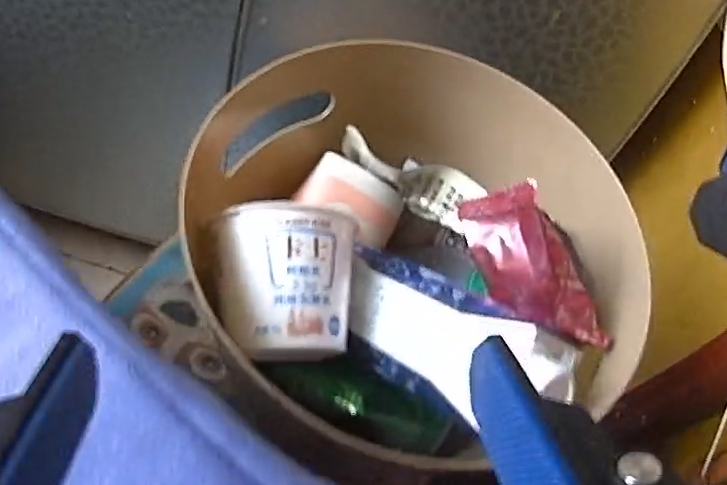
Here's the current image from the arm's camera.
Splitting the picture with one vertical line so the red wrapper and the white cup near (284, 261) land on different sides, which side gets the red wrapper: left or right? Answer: Right.
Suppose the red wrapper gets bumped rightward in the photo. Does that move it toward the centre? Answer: No.
